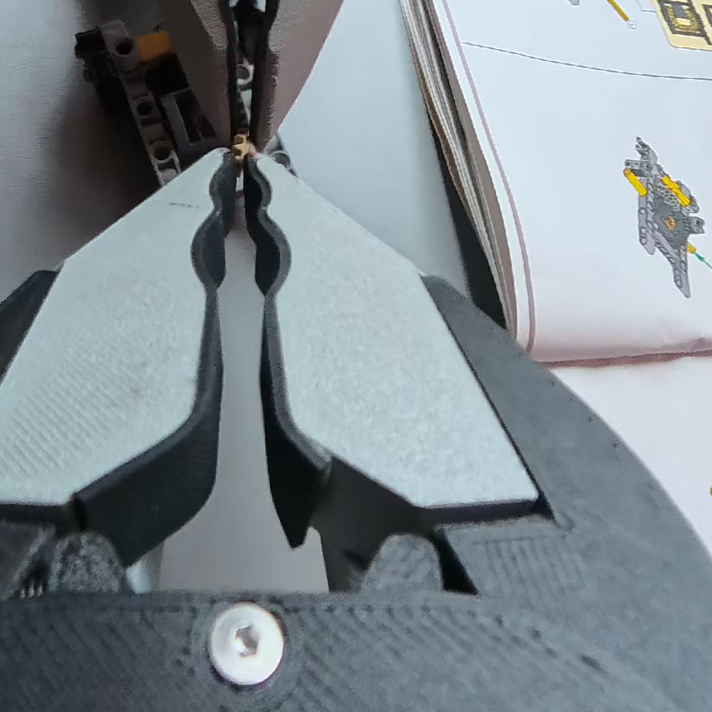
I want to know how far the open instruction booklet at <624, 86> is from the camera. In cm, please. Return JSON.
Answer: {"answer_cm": 27.0}
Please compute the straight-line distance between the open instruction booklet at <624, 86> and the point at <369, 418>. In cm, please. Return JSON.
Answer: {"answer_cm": 25.4}
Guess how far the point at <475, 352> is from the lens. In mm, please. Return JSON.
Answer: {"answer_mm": 89}
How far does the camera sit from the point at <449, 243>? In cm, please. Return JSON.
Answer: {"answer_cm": 22.4}
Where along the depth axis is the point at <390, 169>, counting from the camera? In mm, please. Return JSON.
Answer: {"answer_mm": 219}
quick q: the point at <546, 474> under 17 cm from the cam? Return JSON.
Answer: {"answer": true}
